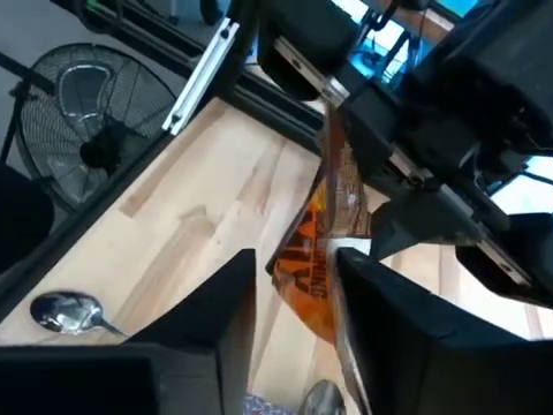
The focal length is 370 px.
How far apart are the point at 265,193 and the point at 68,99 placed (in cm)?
84.3

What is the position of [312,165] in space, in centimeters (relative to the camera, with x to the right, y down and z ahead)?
(5.0, -5.8, 51.9)

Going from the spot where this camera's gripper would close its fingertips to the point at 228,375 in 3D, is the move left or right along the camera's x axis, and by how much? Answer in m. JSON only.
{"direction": "left", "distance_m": 0.017}

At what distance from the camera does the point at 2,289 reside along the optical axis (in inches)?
10.64

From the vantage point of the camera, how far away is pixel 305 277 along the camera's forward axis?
0.136 meters

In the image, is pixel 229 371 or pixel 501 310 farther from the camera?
pixel 501 310

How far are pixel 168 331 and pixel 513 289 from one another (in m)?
0.190

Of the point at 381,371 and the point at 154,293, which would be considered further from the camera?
the point at 154,293

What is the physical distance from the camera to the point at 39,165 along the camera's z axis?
1.144m

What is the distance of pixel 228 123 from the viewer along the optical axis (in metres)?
0.499

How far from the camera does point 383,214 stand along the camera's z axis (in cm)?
17.3

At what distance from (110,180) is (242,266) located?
0.320 metres

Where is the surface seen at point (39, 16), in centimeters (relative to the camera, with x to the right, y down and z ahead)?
(-111.1, -89.5, 170.7)

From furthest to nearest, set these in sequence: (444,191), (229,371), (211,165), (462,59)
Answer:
(211,165), (444,191), (462,59), (229,371)

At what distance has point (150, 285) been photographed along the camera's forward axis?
320mm

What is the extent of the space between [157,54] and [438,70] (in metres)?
0.453

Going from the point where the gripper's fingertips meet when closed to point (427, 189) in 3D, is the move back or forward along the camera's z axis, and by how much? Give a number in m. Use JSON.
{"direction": "forward", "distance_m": 0.052}

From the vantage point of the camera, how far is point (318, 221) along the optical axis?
12.9 centimetres

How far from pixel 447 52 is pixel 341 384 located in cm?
28.8

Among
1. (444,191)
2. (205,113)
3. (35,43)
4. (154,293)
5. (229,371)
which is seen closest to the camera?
(229,371)

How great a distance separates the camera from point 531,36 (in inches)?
4.68

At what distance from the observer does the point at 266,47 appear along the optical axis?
0.609ft

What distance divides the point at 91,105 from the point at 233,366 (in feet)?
3.691

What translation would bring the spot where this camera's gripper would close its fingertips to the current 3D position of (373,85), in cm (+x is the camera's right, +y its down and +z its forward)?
(3.4, -7.0, 5.2)

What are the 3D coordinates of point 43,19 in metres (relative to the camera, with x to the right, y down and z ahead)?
(-1.098, -0.886, 1.712)

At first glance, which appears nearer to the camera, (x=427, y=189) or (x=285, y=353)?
(x=427, y=189)

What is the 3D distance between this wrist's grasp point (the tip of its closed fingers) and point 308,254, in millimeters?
24
